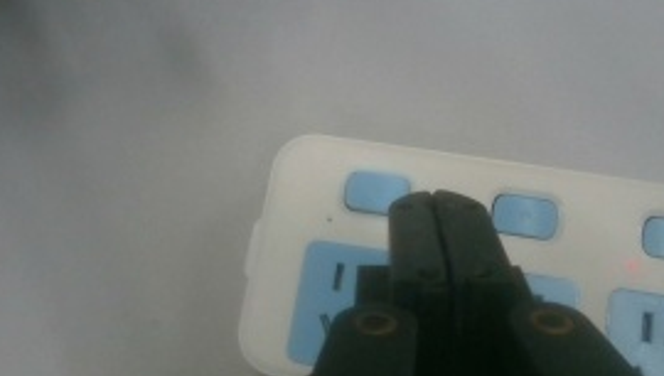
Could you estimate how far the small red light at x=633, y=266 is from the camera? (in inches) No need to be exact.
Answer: 5
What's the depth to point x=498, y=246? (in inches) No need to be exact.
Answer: 3
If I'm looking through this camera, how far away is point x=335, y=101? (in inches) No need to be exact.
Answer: 8
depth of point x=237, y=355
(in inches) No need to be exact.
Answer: 7
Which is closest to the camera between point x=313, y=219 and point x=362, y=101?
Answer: point x=313, y=219
